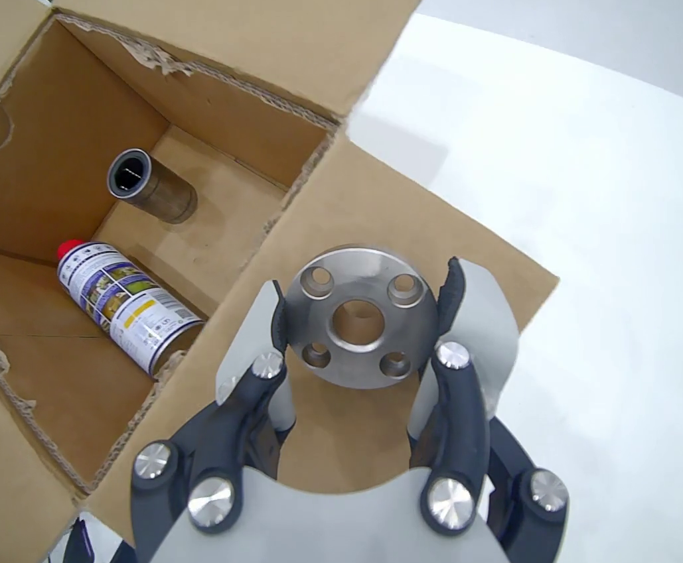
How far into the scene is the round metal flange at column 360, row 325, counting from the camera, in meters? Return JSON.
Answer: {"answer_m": 0.113}
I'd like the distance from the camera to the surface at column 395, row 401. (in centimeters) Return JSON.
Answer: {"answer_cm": 12.9}
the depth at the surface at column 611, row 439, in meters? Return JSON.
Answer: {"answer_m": 0.236}
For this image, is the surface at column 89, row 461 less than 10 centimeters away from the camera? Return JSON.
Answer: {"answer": false}
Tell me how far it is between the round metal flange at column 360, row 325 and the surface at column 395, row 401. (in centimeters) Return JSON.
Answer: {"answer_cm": 4.0}
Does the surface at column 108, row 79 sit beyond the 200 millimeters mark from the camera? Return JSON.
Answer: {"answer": true}
